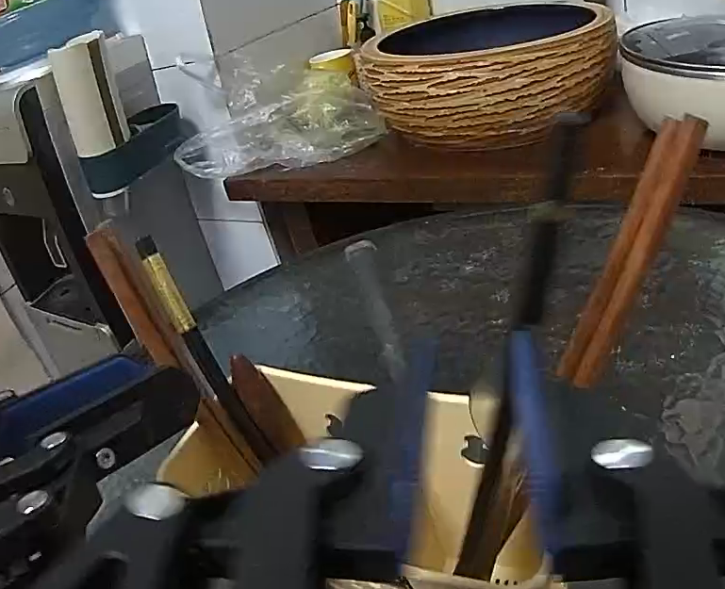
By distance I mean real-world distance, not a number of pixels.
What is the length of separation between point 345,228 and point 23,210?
0.566 meters

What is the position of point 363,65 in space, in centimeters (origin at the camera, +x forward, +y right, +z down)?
(77.3, -0.5, -31.9)

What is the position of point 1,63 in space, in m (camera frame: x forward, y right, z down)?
(0.787, -0.632, -0.344)

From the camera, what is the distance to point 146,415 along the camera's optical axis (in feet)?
0.494

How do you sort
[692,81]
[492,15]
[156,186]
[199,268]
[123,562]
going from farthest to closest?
[199,268] → [156,186] → [492,15] → [692,81] → [123,562]

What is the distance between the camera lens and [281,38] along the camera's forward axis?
3.205ft

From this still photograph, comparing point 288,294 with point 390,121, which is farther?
point 390,121

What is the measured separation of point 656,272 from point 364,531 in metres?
0.464

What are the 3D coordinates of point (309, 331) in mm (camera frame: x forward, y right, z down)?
(529, -48, 34)

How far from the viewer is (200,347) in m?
0.226

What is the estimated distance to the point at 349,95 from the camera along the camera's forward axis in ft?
2.860

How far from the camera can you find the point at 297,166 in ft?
2.846

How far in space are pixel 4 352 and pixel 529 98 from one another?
1.097 m

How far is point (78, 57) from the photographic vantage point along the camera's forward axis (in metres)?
0.693

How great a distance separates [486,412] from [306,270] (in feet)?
1.423

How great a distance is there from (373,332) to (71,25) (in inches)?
28.89

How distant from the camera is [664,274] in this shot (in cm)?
45.7

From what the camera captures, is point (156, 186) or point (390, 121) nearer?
point (390, 121)

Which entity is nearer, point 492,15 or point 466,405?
point 466,405

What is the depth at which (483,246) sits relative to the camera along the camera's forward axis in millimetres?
572

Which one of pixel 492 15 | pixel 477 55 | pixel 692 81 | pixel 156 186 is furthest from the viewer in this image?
pixel 156 186

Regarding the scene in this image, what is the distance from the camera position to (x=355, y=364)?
476mm

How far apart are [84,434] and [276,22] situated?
975 mm
